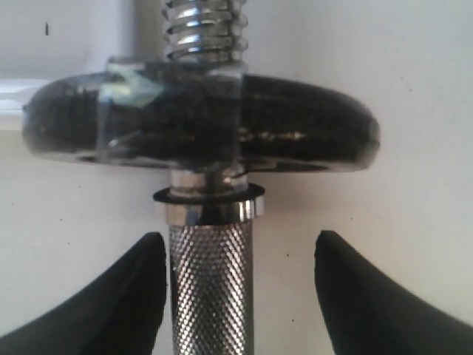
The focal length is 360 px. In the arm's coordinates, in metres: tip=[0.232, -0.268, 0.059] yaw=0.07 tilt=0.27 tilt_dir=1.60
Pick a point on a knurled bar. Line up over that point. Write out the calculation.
Knurled bar: at (211, 288)
Where the gripper would land: (240, 258)
Gap right in the picture ~ -0.009 m
Gap up in the picture ~ 0.000 m
Picture right, in the arm's axes = (cos(yaw), sin(yaw)) = (cos(0.07), sin(0.07)) = (0.998, 0.070)
Picture up, in the arm's axes = (-sin(yaw), cos(yaw)) = (-0.070, 0.998)
Move = gap right * picture right + gap up * picture up = -0.009 * (0.998, 0.070) + 0.000 * (-0.070, 0.998) = (-0.009, -0.001) m
Goal = tip + move = (0.232, -0.268) + (-0.009, -0.001) = (0.223, -0.269) m
Distance to move = sqrt((-0.009)**2 + (-0.001)**2) = 0.009 m
Lined up before the move (within 0.02 m)? 0.009 < 0.02, so yes
